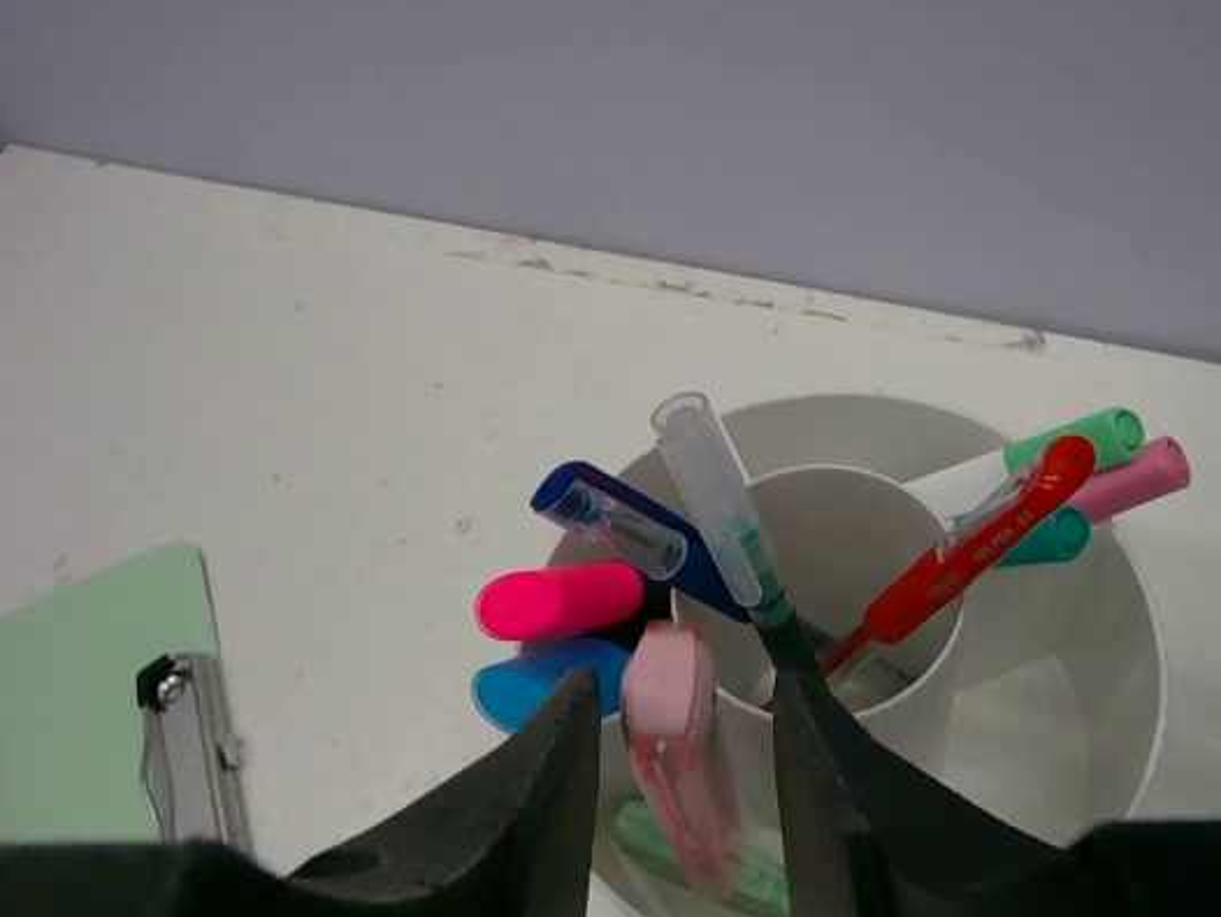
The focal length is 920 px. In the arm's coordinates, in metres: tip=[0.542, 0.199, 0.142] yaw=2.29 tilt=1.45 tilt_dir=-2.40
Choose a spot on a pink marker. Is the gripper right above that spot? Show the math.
Pink marker: pixel (548, 604)
Going straight down, the gripper lands at: (701, 740)
Offset right in the image: about -0.036 m
Offset up in the image: about 0.042 m
Image right, in the arm's axes = (cos(yaw), sin(yaw)) = (cos(2.29), sin(2.29)) = (-0.659, 0.752)
Image up, in the arm's axes = (-sin(yaw), cos(yaw)) = (-0.752, -0.659)
Move = offset right * image right + offset up * image up = -0.036 * (-0.659, 0.752) + 0.042 * (-0.752, -0.659) = (-0.008, -0.055) m
New position = tip + move = (0.542, 0.199) + (-0.008, -0.055) = (0.534, 0.144) m
Distance to move = sqrt((-0.008)^2 + (-0.055)^2) = 0.056 m
Lined up (within 0.02 m)? 0.056 >= 0.02, so no
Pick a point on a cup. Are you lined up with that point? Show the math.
Cup: pixel (848, 525)
Going straight down, the gripper lands at: (701, 740)
Offset right in the image: about 0.032 m
Offset up in the image: about 0.061 m
Image right, in the arm's axes = (cos(yaw), sin(yaw)) = (cos(2.29), sin(2.29)) = (-0.659, 0.752)
Image up, in the arm's axes = (-sin(yaw), cos(yaw)) = (-0.752, -0.659)
Move = offset right * image right + offset up * image up = 0.032 * (-0.659, 0.752) + 0.061 * (-0.752, -0.659) = (-0.067, -0.016) m
New position = tip + move = (0.542, 0.199) + (-0.067, -0.016) = (0.475, 0.183) m
Distance to move = sqrt((-0.067)^2 + (-0.016)^2) = 0.069 m
Lined up (within 0.02 m)? 0.069 >= 0.02, so no
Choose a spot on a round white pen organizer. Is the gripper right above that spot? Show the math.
Round white pen organizer: pixel (1048, 739)
Going straight down, the gripper lands at: (701, 740)
Offset right in the image: about 0.086 m
Offset up in the image: about 0.043 m
Image right, in the arm's axes = (cos(yaw), sin(yaw)) = (cos(2.29), sin(2.29)) = (-0.659, 0.752)
Image up, in the arm's axes = (-sin(yaw), cos(yaw)) = (-0.752, -0.659)
Move = offset right * image right + offset up * image up = 0.086 * (-0.659, 0.752) + 0.043 * (-0.752, -0.659) = (-0.089, 0.036) m
New position = tip + move = (0.542, 0.199) + (-0.089, 0.036) = (0.453, 0.235) m
Distance to move = sqrt((-0.089)^2 + 0.036^2) = 0.096 m
Lined up (within 0.02 m)? 0.096 >= 0.02, so no
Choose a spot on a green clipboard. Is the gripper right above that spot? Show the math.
Green clipboard: pixel (42, 720)
Going straight down, the gripper lands at: (701, 740)
Offset right in the image: about -0.276 m
Offset up in the image: about 0.082 m
Image right, in the arm's axes = (cos(yaw), sin(yaw)) = (cos(2.29), sin(2.29)) = (-0.659, 0.752)
Image up, in the arm's axes = (-sin(yaw), cos(yaw)) = (-0.752, -0.659)
Move = offset right * image right + offset up * image up = -0.276 * (-0.659, 0.752) + 0.082 * (-0.752, -0.659) = (0.120, -0.262) m
New position = tip + move = (0.542, 0.199) + (0.120, -0.262) = (0.662, -0.063) m
Distance to move = sqrt(0.120^2 + (-0.262)^2) = 0.288 m
Lined up (within 0.02 m)? 0.288 >= 0.02, so no
